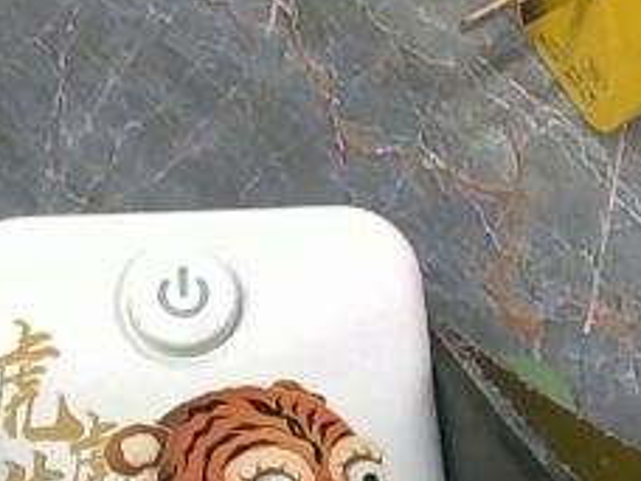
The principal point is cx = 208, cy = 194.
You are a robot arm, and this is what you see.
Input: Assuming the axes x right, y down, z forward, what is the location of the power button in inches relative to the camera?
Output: (-0.1, 0.5, 5.0)
